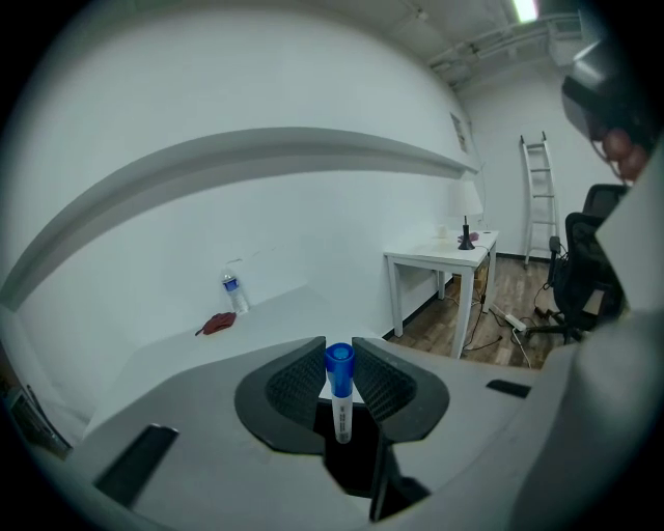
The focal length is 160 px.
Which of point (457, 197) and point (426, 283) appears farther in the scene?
point (426, 283)

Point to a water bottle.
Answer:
(236, 291)

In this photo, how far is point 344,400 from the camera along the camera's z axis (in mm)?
104

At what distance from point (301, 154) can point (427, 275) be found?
1.292 meters

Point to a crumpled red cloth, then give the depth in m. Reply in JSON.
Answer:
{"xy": [219, 323], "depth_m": 0.494}

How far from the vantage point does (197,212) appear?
1.534ft

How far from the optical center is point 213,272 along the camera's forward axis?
1.736 feet

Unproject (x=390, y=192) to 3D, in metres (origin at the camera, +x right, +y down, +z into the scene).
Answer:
(0.360, -0.453, 0.904)

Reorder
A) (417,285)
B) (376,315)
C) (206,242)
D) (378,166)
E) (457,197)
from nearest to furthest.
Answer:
1. (206,242)
2. (457,197)
3. (378,166)
4. (376,315)
5. (417,285)

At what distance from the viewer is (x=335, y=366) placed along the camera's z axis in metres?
0.096

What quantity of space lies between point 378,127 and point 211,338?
1.193 metres

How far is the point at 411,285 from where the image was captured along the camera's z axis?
1.128m

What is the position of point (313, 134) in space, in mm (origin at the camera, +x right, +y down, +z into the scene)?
(-83, -551, 548)

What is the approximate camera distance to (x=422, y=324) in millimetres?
1153

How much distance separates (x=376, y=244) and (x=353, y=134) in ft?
1.946

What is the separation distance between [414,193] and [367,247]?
60.5 cm

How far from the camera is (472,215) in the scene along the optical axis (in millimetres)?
551

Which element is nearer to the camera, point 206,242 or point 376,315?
point 206,242

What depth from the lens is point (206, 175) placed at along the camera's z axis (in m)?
0.460

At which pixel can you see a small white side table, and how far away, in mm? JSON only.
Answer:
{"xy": [441, 256], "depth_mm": 638}
